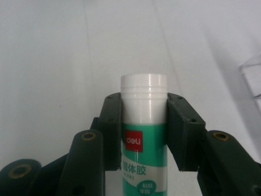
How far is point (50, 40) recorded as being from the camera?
0.199m

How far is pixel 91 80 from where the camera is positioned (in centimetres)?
18.7

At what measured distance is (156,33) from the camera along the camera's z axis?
220 millimetres

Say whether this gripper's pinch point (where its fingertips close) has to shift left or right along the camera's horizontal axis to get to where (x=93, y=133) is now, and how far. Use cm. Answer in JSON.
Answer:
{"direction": "left", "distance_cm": 2.2}

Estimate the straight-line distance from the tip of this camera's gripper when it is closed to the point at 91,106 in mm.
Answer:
79

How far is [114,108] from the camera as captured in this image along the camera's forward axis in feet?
0.283

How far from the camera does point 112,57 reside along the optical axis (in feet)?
0.656

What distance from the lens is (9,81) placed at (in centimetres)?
17.6

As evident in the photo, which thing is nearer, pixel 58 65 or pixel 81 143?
pixel 81 143

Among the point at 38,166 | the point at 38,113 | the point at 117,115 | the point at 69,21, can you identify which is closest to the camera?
the point at 38,166

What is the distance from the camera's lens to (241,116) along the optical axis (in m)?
0.190

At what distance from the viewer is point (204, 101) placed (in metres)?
0.192

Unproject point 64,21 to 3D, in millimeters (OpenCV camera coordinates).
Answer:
(-80, -91, 210)

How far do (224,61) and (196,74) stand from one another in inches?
1.71

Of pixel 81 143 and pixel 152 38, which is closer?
pixel 81 143

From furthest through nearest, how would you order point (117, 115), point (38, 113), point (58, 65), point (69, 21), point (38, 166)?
point (69, 21)
point (58, 65)
point (38, 113)
point (117, 115)
point (38, 166)

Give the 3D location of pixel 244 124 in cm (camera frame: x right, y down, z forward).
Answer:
(12.0, 2.8, 18.7)

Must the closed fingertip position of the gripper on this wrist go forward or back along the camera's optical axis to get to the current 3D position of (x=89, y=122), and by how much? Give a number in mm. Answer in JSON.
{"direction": "forward", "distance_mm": 59}

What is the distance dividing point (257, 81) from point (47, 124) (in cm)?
23.7

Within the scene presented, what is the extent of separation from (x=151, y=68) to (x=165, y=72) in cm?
1.7

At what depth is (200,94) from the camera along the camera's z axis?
0.194 metres

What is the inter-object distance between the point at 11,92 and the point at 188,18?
22.8 cm

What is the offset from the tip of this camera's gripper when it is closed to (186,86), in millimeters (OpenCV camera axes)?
(54, -19, 84)

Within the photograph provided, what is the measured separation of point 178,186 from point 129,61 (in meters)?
0.135

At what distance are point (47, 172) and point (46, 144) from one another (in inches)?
4.21

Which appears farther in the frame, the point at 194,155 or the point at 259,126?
the point at 259,126

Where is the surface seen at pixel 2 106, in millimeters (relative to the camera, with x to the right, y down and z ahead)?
(-122, 8, 167)
